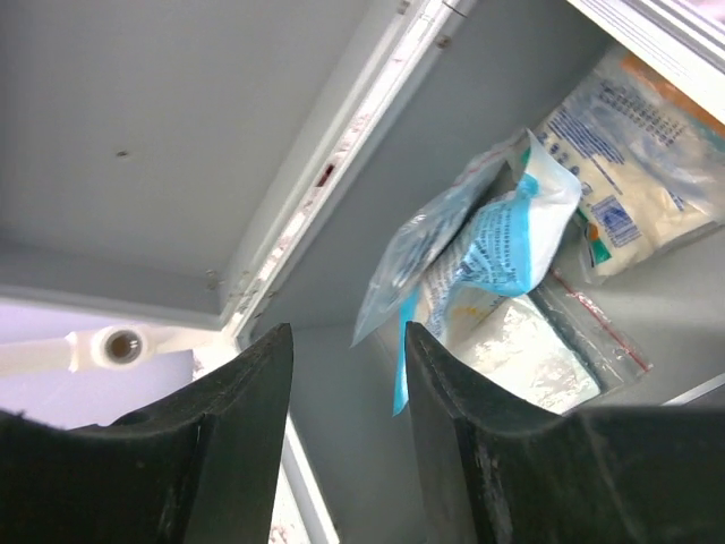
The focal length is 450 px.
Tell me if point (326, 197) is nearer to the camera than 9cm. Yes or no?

no

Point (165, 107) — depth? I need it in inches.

Close to 7.9in.

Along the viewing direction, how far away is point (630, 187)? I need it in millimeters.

About 200mm from the camera.

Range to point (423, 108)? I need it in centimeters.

Roughly 19.1cm from the viewpoint.

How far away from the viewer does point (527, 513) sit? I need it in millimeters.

The camera is 46mm from point (527, 513).

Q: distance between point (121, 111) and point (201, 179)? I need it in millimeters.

It comes to 49mm.

